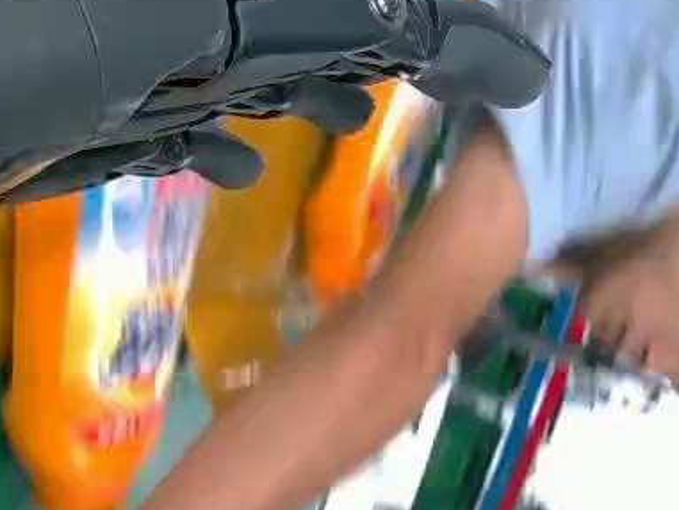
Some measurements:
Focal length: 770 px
**Depth ordering question: the point at [216, 239] in front of the point at [389, 182] relative to the camera? True or false?**
true

**Where in the image do you see a labelled bottle, and how far from the camera (in inches)?**
[104, 336], 14 inches

